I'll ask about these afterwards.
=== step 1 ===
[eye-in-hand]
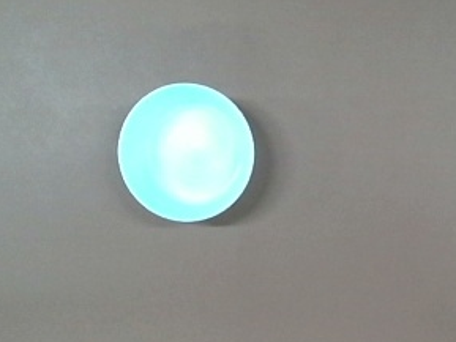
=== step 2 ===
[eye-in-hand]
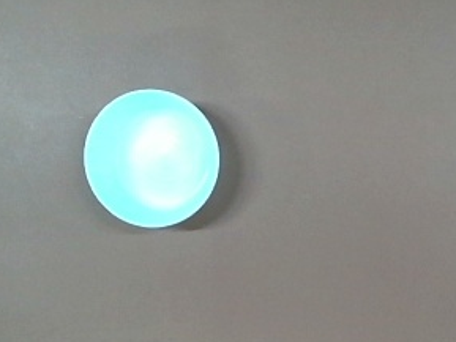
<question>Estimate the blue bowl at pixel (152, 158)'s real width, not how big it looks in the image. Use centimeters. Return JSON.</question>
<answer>{"estimate_cm": 12.2}</answer>
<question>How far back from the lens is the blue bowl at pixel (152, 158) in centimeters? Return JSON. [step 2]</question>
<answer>{"estimate_cm": 56.4}</answer>
